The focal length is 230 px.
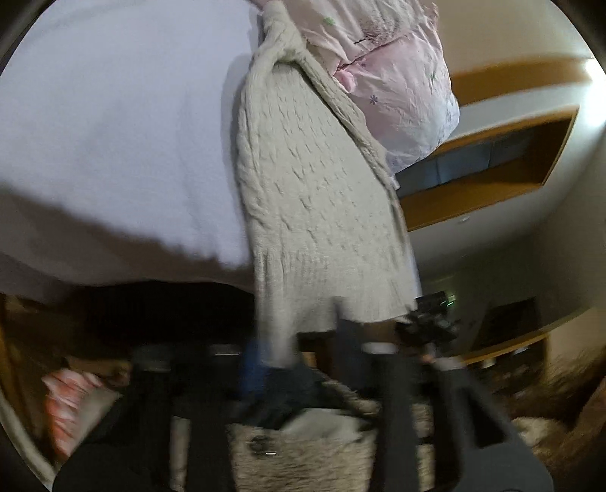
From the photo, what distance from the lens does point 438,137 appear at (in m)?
0.55

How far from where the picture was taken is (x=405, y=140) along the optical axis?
0.56m

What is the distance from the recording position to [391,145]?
0.59 metres

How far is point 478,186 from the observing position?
1476 millimetres

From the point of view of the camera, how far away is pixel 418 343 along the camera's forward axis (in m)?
0.41

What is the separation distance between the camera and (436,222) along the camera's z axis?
168.1 centimetres

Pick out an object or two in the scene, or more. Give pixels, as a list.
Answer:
- lavender bed sheet (114, 121)
- cream cable-knit sweater (311, 182)

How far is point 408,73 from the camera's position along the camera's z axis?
394mm

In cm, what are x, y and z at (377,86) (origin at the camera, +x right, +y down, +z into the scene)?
(17.2, -38.2, 42.2)

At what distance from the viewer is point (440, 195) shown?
5.654 ft
